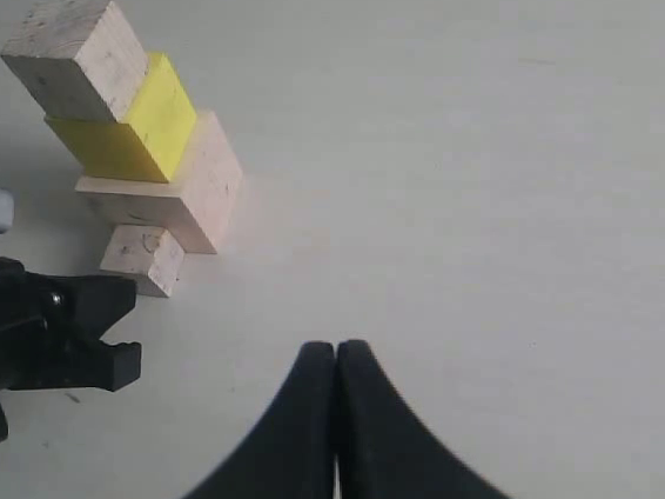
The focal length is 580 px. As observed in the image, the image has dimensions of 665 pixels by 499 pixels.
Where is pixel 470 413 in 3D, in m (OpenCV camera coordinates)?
(0.084, 0.099, 0.359)

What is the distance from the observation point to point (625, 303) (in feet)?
1.23

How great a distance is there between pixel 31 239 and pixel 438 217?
34.0 centimetres

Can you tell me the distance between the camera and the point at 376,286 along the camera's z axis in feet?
1.35

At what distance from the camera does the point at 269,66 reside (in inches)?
21.51

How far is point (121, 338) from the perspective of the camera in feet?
1.41

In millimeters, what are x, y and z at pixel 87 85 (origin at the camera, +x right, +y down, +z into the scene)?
(-133, -89, 312)

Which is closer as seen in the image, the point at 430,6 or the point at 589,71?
the point at 589,71

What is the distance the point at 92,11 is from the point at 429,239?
26.1 cm

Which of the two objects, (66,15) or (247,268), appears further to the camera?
(247,268)

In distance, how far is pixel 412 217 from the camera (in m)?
0.43

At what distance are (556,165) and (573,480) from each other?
0.22 m

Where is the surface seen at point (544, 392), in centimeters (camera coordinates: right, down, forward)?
(12.8, 8.6, 35.8)

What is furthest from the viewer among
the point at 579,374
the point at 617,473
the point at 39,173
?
the point at 39,173

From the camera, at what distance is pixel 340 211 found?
0.45m

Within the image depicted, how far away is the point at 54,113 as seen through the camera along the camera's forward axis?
34.4 cm

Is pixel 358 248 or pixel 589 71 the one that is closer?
pixel 358 248

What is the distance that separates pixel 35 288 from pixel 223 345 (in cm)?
13.9

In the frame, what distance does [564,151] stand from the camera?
44.0 centimetres

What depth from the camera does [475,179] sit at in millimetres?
441

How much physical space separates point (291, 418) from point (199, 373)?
13.15 inches

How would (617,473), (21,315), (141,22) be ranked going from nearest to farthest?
1. (21,315)
2. (617,473)
3. (141,22)

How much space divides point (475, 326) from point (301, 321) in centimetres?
11.8
